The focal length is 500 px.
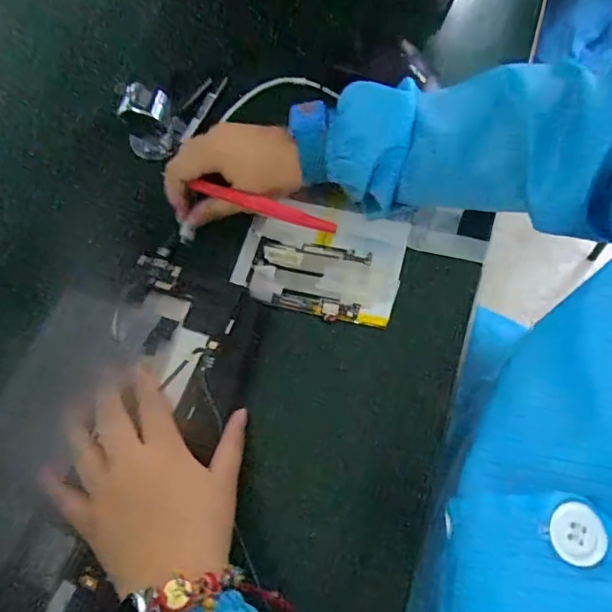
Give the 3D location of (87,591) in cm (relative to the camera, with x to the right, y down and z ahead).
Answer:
(-13.1, 17.1, 29.9)

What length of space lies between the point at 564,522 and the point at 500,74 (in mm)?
282

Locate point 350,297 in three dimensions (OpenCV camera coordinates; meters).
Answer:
(0.033, -0.006, 0.374)

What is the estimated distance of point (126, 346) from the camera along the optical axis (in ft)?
1.169

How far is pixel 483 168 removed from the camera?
347 mm

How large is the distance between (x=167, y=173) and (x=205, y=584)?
0.282m

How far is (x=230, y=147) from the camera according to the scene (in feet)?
1.250

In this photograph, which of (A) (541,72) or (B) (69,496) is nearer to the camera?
(B) (69,496)

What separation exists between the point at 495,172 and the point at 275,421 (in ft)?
0.756

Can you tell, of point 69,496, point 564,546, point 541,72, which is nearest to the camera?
point 564,546

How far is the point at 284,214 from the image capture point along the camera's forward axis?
370mm

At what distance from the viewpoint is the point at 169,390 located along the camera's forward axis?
0.338m

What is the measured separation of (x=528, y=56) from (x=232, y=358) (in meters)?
0.606

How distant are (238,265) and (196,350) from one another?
0.259 feet

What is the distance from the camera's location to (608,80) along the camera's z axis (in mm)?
717

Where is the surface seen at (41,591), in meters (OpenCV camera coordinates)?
(-0.158, 0.170, 0.297)

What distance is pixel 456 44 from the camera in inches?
25.55

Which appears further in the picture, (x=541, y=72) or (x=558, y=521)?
(x=541, y=72)

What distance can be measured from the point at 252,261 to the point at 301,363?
96 mm

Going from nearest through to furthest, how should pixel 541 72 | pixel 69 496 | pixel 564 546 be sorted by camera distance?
1. pixel 564 546
2. pixel 69 496
3. pixel 541 72

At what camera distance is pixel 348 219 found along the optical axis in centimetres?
40.3

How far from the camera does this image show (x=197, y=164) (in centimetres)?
38.2

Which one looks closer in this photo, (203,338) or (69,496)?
(69,496)
